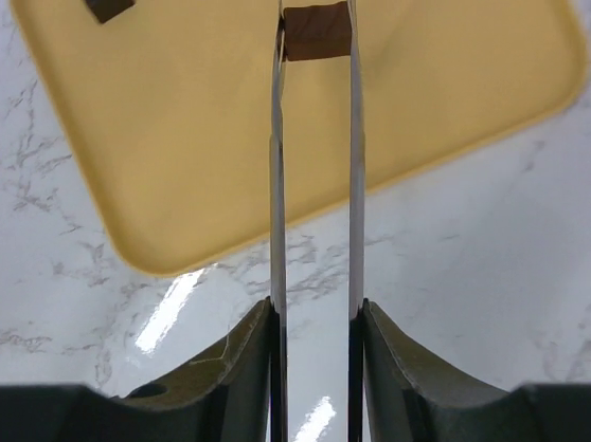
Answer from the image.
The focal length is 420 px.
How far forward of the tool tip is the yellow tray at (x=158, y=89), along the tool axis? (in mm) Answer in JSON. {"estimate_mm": 167}
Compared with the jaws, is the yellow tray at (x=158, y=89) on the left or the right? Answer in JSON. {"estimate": "left"}
